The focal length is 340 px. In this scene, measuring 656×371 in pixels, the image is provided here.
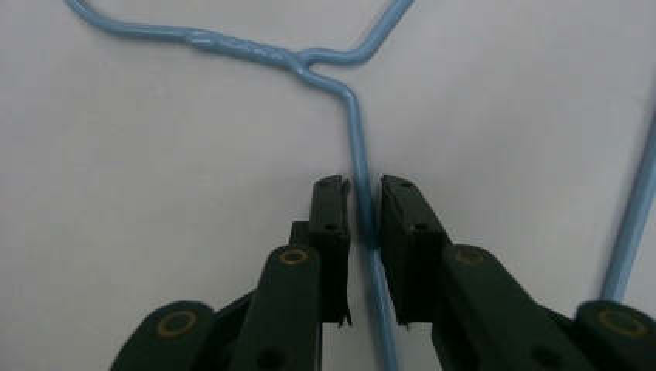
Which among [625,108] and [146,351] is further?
[625,108]

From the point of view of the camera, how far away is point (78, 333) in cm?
10.9

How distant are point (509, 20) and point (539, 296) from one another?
0.090 m

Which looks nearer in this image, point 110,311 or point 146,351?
point 146,351

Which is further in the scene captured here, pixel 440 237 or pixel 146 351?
pixel 440 237

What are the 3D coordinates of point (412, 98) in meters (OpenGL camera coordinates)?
(0.027, 0.028, -0.107)

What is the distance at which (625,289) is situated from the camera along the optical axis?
111 millimetres

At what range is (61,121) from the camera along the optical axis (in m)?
0.105

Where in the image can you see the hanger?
[356,147]

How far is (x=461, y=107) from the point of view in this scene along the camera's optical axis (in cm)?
10.7

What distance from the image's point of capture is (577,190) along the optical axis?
0.109m

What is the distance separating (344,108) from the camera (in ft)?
0.350

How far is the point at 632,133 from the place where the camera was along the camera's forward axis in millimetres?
108

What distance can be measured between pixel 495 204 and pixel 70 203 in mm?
137

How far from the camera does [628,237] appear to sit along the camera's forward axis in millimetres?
110

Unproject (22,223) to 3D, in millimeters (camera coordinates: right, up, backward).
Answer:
(-98, -12, -107)

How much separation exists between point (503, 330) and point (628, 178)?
0.102 meters

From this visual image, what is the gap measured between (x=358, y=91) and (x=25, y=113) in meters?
0.105
